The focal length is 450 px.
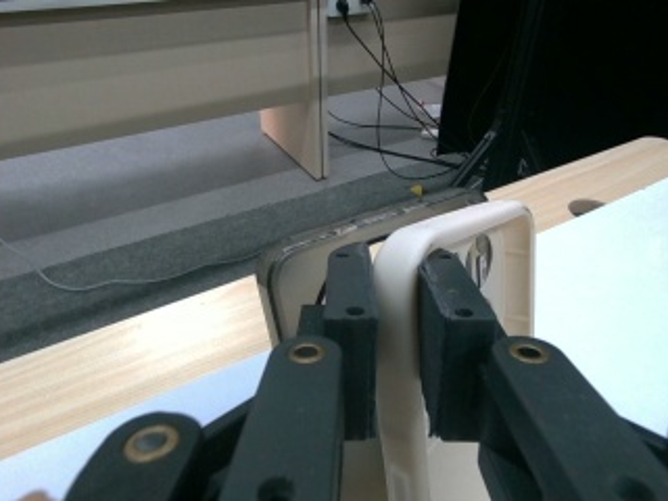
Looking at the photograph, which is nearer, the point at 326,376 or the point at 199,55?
the point at 326,376

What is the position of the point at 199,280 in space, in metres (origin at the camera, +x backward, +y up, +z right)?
(-1.398, -0.092, -0.409)

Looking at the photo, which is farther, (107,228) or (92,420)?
(107,228)

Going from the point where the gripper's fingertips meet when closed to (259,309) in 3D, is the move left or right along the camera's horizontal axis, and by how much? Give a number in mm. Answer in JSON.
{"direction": "left", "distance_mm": 71}

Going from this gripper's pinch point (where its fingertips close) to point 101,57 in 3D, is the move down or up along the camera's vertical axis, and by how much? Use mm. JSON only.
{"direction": "up", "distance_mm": 542}

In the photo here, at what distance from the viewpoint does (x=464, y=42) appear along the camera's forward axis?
1372 millimetres

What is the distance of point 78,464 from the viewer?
0.24 meters

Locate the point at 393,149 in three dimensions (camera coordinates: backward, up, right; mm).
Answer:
(-2045, 458, 271)

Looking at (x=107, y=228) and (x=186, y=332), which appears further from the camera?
(x=107, y=228)

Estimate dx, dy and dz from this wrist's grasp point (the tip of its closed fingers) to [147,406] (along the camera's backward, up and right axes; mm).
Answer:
(-152, -82, -122)

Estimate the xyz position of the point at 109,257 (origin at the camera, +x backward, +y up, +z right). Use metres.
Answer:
(-1.491, -0.024, -0.724)

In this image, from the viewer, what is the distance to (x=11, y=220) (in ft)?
5.50

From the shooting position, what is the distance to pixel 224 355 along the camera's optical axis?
1.029ft

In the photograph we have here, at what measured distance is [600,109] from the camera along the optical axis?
1.23m

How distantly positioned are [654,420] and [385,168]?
1.73 meters

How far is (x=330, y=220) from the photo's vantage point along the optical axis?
1.63 m

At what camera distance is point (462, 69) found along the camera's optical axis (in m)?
1.43

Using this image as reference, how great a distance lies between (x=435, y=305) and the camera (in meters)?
0.08

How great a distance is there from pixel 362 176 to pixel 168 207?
0.76 metres

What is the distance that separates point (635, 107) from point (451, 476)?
4.365ft

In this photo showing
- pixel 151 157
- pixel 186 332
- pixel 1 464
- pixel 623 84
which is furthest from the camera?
pixel 151 157

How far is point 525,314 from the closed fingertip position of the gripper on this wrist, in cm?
7.0

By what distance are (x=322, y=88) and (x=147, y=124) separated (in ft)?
1.97

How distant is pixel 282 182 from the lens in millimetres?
1850

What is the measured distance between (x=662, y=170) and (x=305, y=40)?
1.25m

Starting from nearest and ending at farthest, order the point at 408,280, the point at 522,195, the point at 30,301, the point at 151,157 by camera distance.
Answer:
the point at 408,280
the point at 522,195
the point at 30,301
the point at 151,157

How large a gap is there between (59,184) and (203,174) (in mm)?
574
